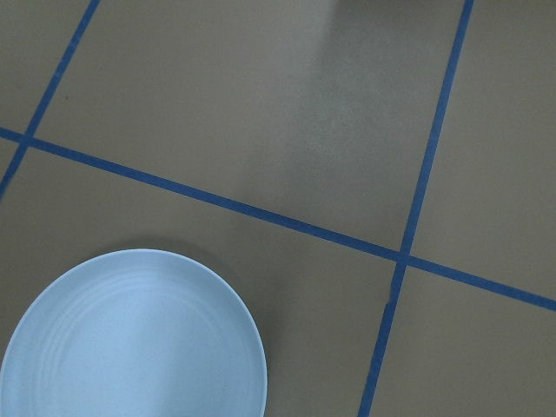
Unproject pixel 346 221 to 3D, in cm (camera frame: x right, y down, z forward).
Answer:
(6.7, 1.4, 40.2)

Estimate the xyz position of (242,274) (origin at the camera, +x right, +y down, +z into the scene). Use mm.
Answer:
(-35, 65, 391)

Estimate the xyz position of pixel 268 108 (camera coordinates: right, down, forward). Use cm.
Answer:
(-1.1, -10.5, 42.6)

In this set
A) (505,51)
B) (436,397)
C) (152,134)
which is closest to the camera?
(436,397)

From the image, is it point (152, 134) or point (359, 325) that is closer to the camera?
point (359, 325)

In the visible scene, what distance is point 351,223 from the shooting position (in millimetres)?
402

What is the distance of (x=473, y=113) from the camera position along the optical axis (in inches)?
16.87

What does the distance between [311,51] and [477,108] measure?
0.619ft

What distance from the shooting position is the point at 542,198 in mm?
410

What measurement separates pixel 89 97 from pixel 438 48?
383 mm

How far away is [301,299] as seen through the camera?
38.6 cm

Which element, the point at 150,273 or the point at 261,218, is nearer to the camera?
the point at 150,273

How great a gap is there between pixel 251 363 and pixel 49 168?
0.918ft

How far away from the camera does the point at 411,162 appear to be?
0.415 m

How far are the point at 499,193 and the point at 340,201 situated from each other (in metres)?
0.164

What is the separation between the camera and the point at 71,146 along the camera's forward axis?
413 mm

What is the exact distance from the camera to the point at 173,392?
36.4 centimetres

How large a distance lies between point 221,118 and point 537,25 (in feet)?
1.220

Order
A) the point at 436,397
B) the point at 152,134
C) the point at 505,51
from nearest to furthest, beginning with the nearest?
the point at 436,397
the point at 152,134
the point at 505,51

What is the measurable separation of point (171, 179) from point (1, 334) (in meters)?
0.214

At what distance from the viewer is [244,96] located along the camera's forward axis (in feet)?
1.404

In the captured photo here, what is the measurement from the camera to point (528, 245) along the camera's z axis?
40.1 centimetres

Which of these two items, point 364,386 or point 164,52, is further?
point 164,52
